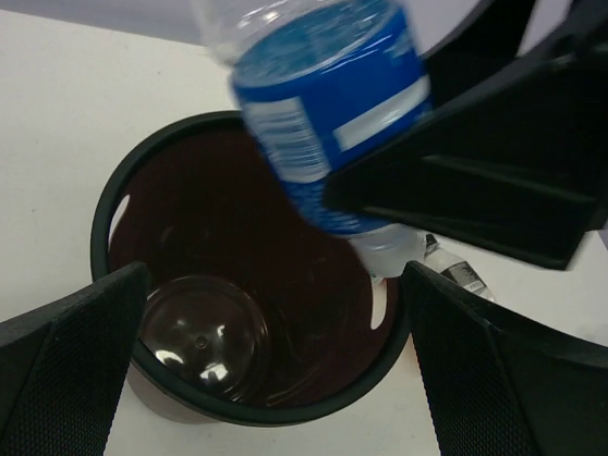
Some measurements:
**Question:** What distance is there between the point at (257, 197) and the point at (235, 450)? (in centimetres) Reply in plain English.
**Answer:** They're about 25.3 centimeters apart.

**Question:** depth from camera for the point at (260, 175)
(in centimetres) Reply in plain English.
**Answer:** Somewhere near 32.2 centimeters.

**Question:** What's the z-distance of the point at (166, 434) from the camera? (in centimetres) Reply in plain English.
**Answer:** The camera is 39.7 centimeters from the point at (166, 434).

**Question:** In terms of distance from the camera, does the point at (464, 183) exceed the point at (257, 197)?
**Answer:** no

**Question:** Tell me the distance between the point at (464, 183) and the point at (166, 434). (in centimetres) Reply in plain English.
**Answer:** roughly 38.3 centimeters

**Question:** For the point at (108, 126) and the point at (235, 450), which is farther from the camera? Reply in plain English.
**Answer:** I'd go with the point at (108, 126).

